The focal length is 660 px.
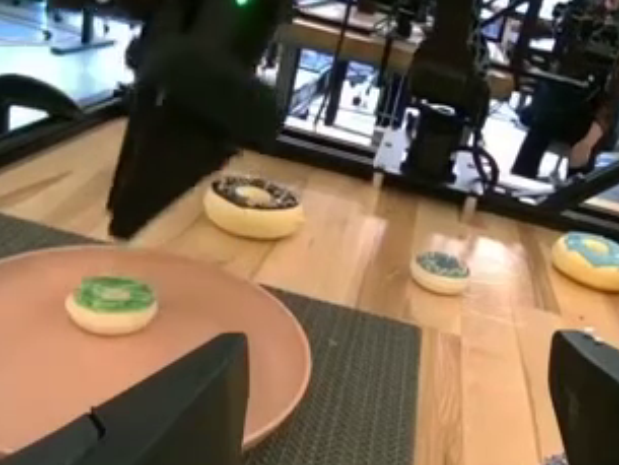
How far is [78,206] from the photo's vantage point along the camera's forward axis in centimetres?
53.9

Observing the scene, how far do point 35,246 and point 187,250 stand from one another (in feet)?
0.347

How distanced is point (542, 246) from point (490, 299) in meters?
0.170

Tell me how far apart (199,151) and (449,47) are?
41.0 cm

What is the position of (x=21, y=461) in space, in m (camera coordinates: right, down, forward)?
(-0.028, 0.023, 0.065)

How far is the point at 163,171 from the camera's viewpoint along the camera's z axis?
1.074 feet

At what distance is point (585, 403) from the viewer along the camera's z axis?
0.296 feet

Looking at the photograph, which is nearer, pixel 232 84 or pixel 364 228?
pixel 232 84

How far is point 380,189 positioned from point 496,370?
32.8 cm

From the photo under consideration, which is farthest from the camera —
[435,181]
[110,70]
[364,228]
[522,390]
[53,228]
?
[110,70]

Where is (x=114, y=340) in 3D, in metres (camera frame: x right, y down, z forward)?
(-0.108, 0.060, 0.372)

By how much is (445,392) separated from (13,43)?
4372 mm

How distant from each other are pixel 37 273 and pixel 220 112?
173 millimetres

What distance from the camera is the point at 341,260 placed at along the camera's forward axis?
1.780 feet

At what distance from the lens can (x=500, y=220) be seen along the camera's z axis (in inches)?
28.48

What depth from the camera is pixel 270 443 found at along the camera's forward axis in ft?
1.080

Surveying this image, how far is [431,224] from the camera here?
2.185 ft

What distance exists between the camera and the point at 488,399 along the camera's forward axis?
0.403m

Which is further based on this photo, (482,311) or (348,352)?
(482,311)

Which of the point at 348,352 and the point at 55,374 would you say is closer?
the point at 55,374

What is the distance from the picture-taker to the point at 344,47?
1.853 meters

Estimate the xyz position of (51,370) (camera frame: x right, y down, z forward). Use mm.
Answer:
(-130, 70, 339)

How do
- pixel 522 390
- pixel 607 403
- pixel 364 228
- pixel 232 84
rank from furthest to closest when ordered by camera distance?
pixel 364 228, pixel 522 390, pixel 232 84, pixel 607 403
